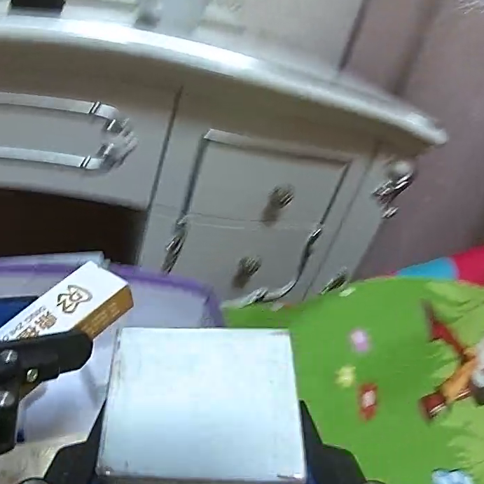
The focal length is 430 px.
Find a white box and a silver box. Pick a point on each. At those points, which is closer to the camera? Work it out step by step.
White box: pixel (74, 313), depth ≈ 19.0 cm
Silver box: pixel (204, 415), depth ≈ 9.4 cm
Compare the depths: 9.4 < 19.0
Answer: silver box
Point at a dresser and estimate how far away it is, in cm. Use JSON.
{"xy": [60, 71], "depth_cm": 38.0}
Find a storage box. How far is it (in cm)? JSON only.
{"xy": [200, 309], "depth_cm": 40.8}
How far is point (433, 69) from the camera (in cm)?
58.6
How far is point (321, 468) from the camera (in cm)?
8.9
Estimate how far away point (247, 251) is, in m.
0.565
